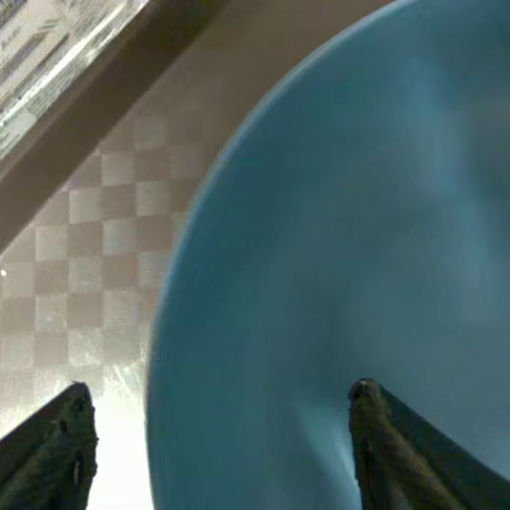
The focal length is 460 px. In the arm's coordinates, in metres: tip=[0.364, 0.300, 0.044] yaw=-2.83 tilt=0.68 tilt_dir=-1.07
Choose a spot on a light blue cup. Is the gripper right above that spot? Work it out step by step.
Light blue cup: pixel (425, 248)
Spot straight below the gripper: (225, 410)
Offset right in the image ~ 0.058 m
Offset up in the image ~ 0.046 m
Image right, in the arm's axes = (cos(yaw), sin(yaw)) = (cos(-2.83), sin(-2.83)) = (-0.952, -0.307)
Image up, in the arm's axes = (-sin(yaw), cos(yaw)) = (0.307, -0.952)
Move = offset right * image right + offset up * image up = 0.058 * (-0.952, -0.307) + 0.046 * (0.307, -0.952) = (-0.041, -0.062) m
New position = tip + move = (0.364, 0.300) + (-0.041, -0.062) = (0.323, 0.238) m
Distance to move = sqrt((-0.041)**2 + (-0.062)**2) = 0.074 m
Lined up (within 0.02 m)? 0.074 >= 0.02, so no
